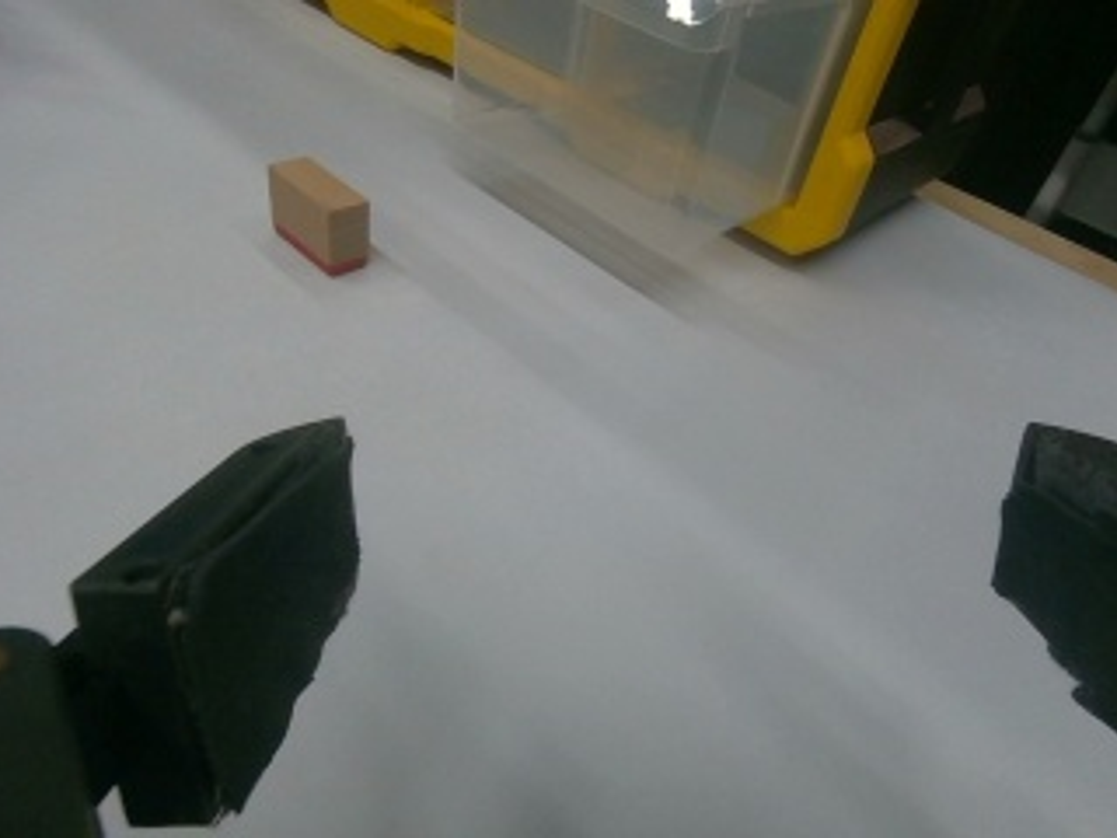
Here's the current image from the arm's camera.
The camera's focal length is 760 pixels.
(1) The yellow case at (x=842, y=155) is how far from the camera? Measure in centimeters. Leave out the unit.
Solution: 27.1
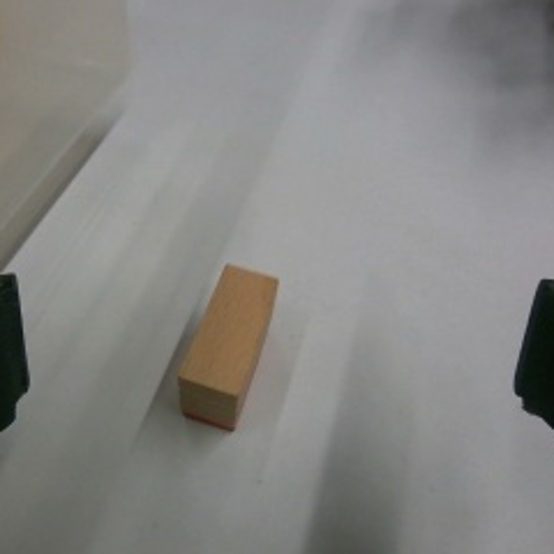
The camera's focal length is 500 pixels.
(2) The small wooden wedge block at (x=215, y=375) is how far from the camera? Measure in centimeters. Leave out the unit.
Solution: 11.6
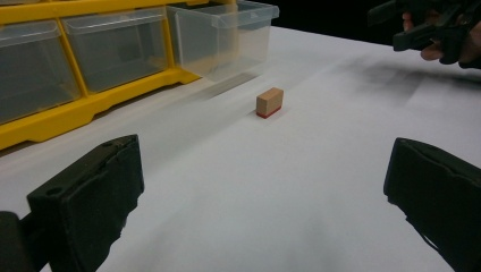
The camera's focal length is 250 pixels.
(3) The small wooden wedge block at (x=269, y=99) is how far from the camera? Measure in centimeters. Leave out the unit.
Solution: 28.2
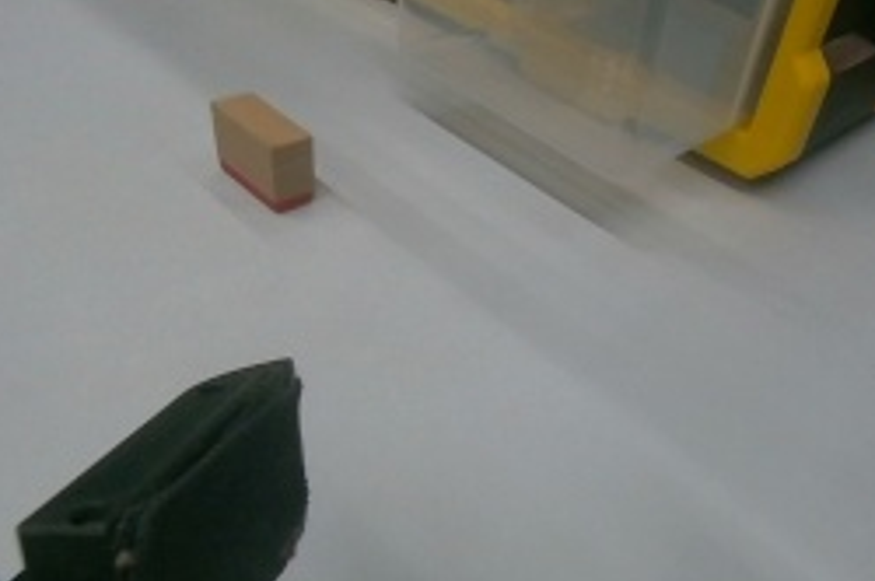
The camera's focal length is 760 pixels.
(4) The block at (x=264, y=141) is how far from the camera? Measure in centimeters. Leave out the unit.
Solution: 23.0
